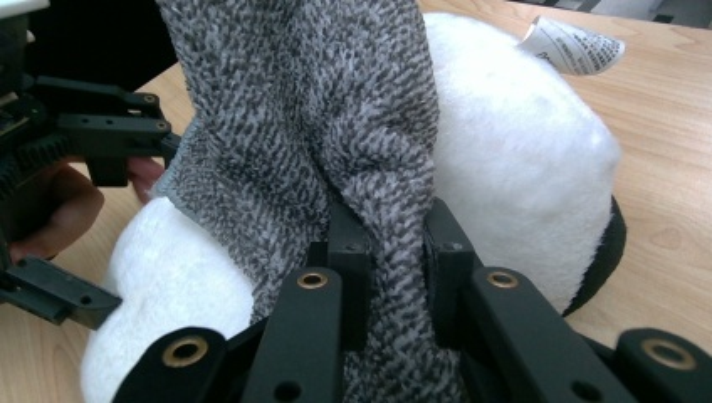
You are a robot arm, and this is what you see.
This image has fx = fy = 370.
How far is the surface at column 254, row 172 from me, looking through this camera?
9.8 cm or so.

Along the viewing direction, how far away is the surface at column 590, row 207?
I'd estimate 11.7 cm.

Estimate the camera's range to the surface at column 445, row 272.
7.7 cm.

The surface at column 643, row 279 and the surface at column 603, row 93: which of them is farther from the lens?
The surface at column 603, row 93, I'd say.

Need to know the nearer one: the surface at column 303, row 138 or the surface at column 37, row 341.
The surface at column 303, row 138 is in front.

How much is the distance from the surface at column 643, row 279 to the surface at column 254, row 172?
About 19.4 cm apart.

